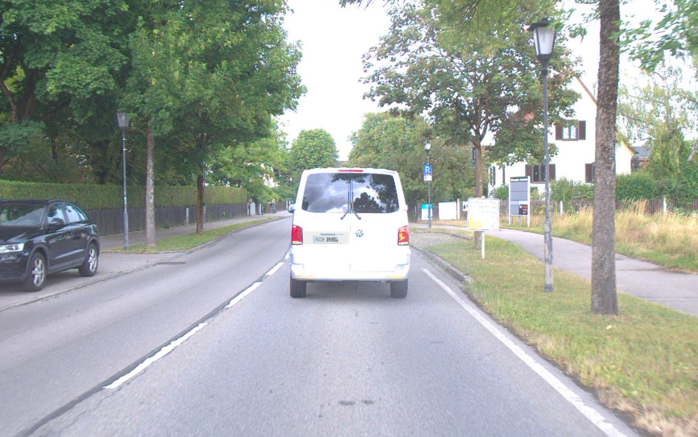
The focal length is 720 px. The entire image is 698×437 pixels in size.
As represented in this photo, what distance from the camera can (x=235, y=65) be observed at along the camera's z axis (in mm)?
22661

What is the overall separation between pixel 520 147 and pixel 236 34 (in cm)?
909

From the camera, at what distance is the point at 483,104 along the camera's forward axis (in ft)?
64.2

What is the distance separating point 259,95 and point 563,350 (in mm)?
17823

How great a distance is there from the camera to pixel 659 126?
38.1 metres

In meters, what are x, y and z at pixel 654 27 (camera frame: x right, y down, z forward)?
(2.61, -1.55, 6.04)

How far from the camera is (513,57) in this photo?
18.7 meters

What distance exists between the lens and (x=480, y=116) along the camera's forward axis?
19837 millimetres

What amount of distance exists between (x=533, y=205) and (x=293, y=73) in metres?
21.9

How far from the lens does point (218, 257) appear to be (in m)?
20.6

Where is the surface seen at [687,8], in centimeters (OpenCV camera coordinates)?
(280, -166, 585)

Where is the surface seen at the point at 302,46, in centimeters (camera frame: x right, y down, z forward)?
(-149, -520, 2265)

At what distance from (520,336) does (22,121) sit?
20.3 metres

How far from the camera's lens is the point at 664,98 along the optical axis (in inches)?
1532

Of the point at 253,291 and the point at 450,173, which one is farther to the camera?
the point at 450,173

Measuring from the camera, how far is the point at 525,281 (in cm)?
1269

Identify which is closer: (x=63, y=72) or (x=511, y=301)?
(x=511, y=301)

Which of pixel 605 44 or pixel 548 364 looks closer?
pixel 548 364

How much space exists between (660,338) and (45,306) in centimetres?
870

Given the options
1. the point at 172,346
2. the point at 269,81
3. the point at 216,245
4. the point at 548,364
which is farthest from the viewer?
the point at 216,245

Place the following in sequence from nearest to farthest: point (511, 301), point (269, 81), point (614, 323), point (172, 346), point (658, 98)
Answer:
1. point (172, 346)
2. point (614, 323)
3. point (511, 301)
4. point (269, 81)
5. point (658, 98)

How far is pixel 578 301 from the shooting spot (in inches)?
396

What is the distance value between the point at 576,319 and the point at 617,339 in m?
1.12
